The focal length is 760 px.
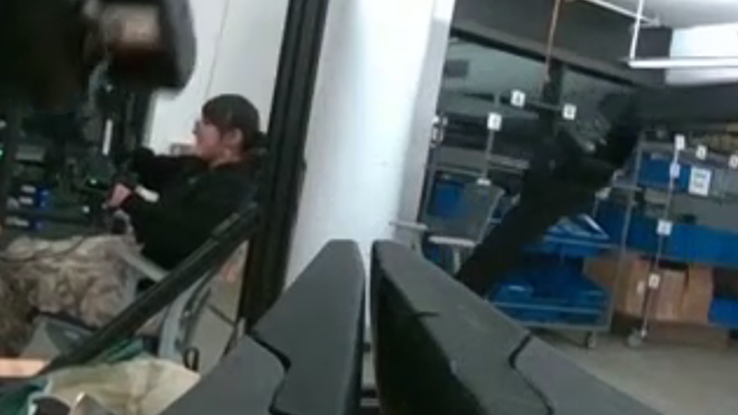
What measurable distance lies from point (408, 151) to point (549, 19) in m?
1.591

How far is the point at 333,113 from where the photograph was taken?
4342 millimetres

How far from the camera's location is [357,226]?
4.381 metres

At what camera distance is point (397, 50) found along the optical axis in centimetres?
443.9

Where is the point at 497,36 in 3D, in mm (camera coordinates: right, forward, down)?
(856, 5134, -1158)

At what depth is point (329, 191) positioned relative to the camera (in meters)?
4.359

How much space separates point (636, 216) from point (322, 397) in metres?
5.810

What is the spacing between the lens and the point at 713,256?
5656mm

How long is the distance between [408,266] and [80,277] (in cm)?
252.1

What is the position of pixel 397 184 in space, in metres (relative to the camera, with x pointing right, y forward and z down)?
(0.152, 4.448, -0.143)

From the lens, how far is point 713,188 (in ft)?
18.194

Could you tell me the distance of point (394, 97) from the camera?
14.550 feet

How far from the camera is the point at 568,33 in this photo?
5258 millimetres

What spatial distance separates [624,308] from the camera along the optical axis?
554.6 centimetres

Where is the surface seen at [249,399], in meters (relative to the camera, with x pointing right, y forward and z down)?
(-0.010, 0.063, 0.016)

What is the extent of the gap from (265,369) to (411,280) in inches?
1.05
